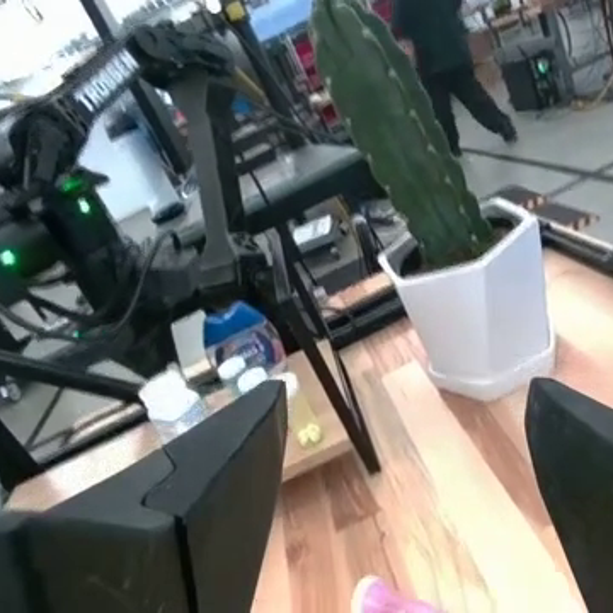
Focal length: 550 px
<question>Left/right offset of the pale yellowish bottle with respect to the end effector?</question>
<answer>Close to 5.6 cm left.</answer>
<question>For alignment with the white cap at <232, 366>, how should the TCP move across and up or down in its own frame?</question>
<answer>Move the gripper 12.9 cm left and 18.0 cm down.</answer>
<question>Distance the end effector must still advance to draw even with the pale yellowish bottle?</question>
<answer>31.4 cm in the pointing direction.</answer>
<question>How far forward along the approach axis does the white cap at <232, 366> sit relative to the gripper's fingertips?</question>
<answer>Something like 37.6 cm.</answer>
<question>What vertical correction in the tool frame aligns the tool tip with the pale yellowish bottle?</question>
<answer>The pale yellowish bottle is 20.2 cm down.</answer>
